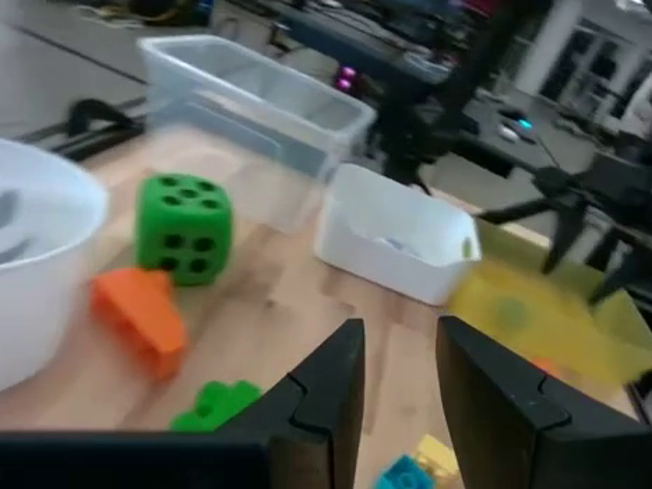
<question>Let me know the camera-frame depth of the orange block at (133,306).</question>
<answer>34.7 cm</answer>
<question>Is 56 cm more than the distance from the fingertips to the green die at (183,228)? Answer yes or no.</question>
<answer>Yes</answer>
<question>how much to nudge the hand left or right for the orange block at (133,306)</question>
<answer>Left: 18.8 cm</answer>
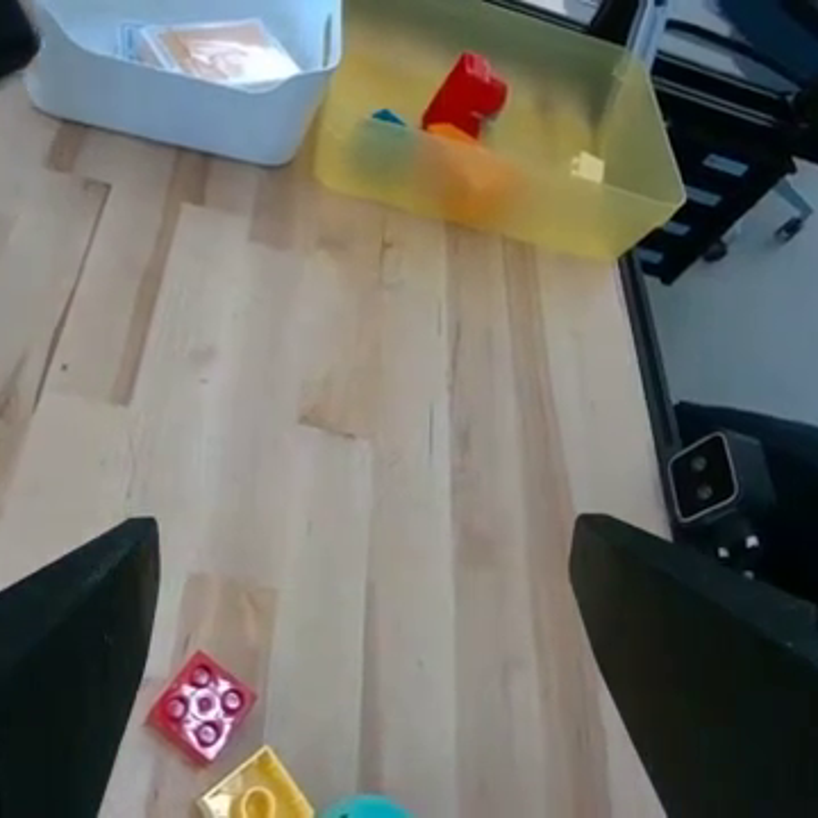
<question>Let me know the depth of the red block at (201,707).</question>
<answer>29.6 cm</answer>
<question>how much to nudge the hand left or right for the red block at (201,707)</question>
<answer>Left: 5.3 cm</answer>
